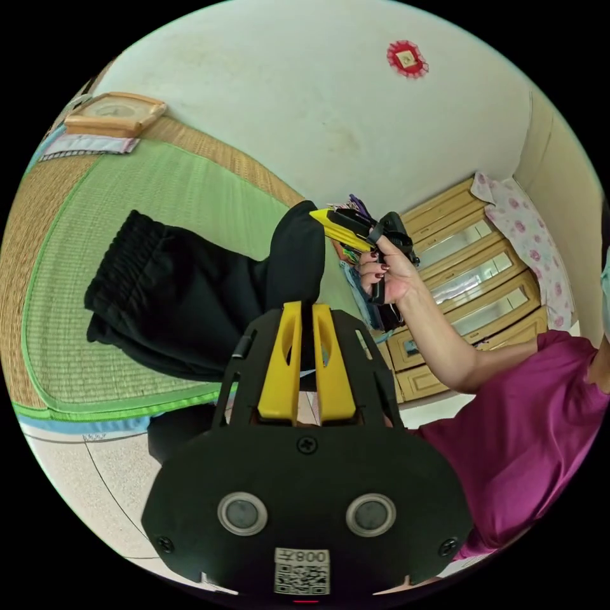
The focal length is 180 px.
[request] Which is nearest the camera out of the spot at pixel (464, 255) and the spot at pixel (274, 190)?
[reply] spot at pixel (274, 190)
[request] Which is nearest the camera out of the spot at pixel (368, 187) and the spot at pixel (455, 234)?
[reply] spot at pixel (368, 187)
[request] Compute the depth of the spot at pixel (432, 286) in camera coordinates. Measure in m. Number only.
[reply] 2.41
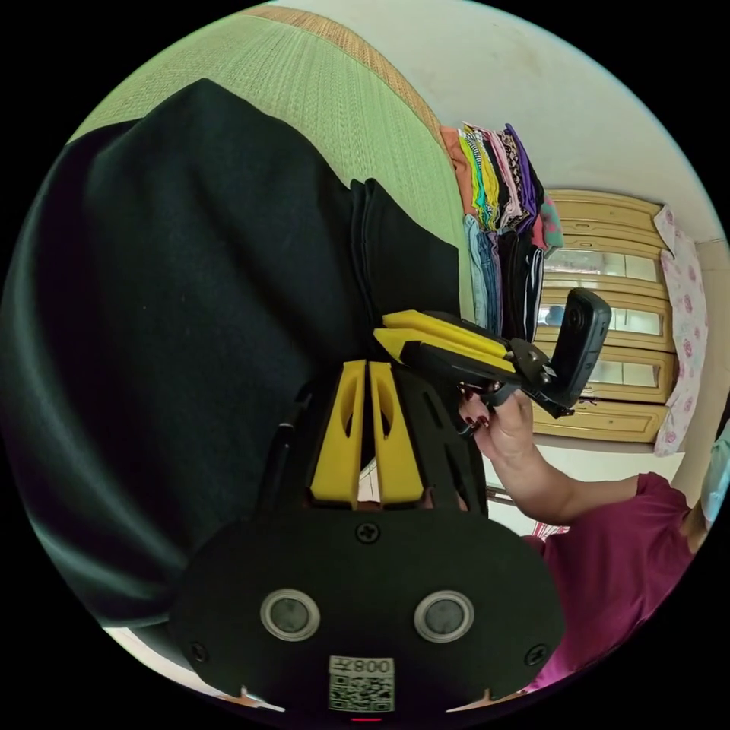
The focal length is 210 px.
[request] Which is nearest the camera out of the spot at pixel (546, 308) and the spot at pixel (515, 277)?
[reply] spot at pixel (515, 277)
[request] Compute the depth of the spot at pixel (488, 293) in camera coordinates. Measure in m. Number only.
[reply] 0.95
